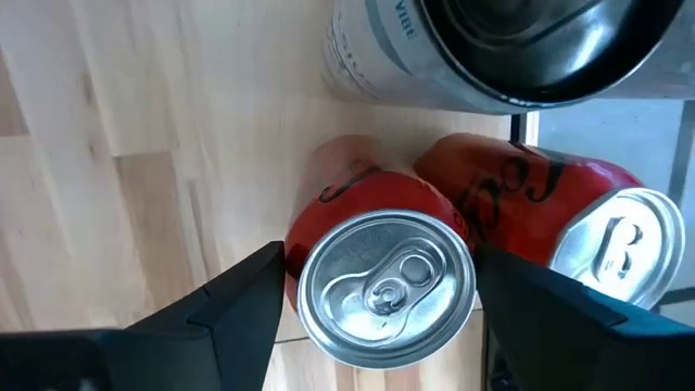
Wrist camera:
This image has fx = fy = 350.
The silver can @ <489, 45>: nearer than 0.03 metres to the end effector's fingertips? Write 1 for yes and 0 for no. 0
